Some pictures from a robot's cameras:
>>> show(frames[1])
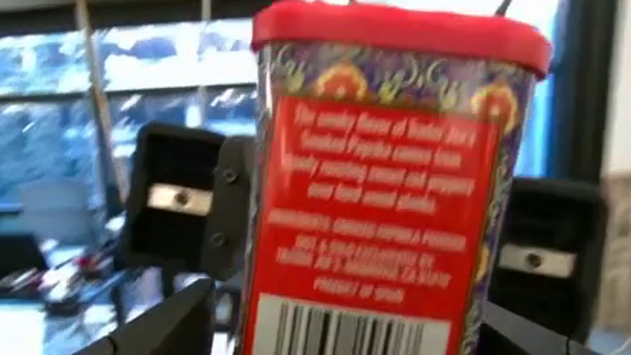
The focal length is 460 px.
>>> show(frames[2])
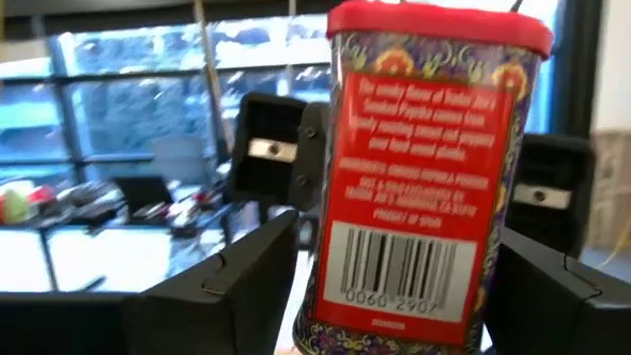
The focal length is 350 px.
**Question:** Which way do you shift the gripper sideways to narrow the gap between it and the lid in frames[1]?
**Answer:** right

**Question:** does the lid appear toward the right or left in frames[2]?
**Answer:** right

